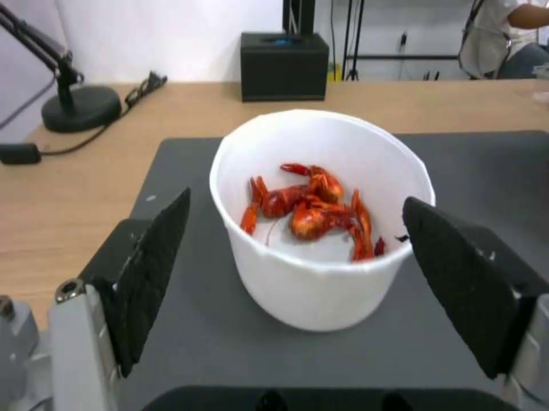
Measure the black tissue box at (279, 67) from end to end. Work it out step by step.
Physical size ≈ 19.6 cm
Endpoints: (241, 67), (327, 67)
Size in pixels = 327 − 241 = 86 px
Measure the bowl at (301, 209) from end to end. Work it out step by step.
Physical size ≈ 19.9 cm
Endpoints: (212, 165), (403, 260)
Size in pixels = √((403 − 212)² + (260 − 165)²) = 213 px
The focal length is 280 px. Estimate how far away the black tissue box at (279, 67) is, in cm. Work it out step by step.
Depth = focal length × physical size ÷ size in pixels = 280 × 19.6 ÷ 86 = 63.8 cm
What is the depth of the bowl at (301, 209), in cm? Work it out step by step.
Depth = focal length × physical size ÷ size in pixels = 280 × 19.9 ÷ 213 = 26.2 cm
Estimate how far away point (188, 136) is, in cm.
55.0
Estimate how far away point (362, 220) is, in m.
0.352
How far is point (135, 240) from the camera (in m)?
0.090
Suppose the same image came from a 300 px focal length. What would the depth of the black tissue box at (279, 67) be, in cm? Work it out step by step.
Depth = focal length × physical size ÷ size in pixels = 300 × 19.6 ÷ 86 = 68.4 cm
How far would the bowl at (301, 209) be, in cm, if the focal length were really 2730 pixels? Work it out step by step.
Depth = focal length × physical size ÷ size in pixels = 2730 × 19.9 ÷ 213 = 255.1 cm
